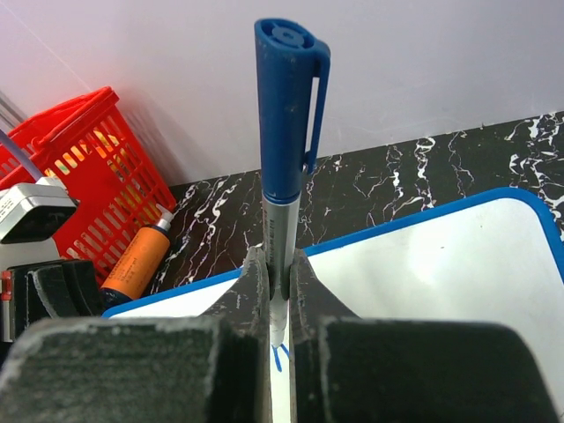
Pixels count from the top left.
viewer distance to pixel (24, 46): 574 millimetres
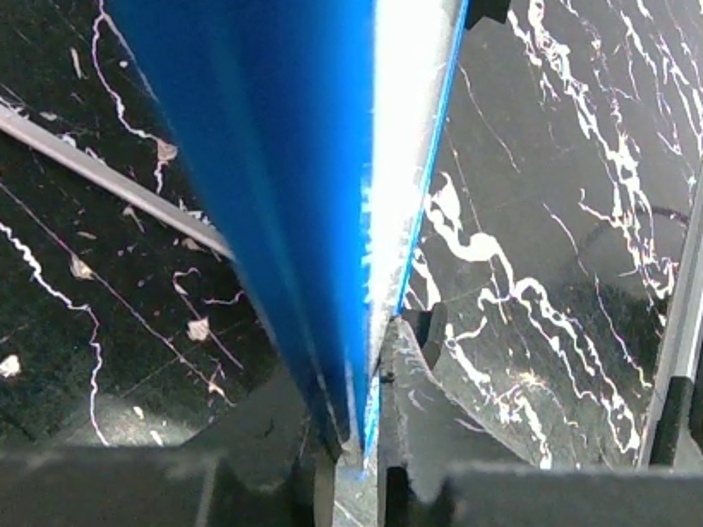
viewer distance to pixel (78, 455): 35 millimetres
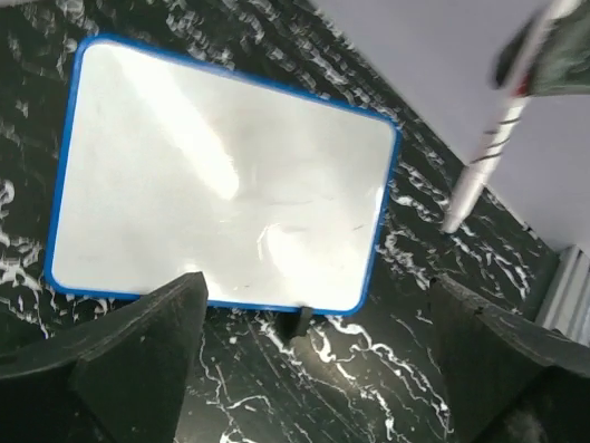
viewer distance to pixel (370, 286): 526 millimetres
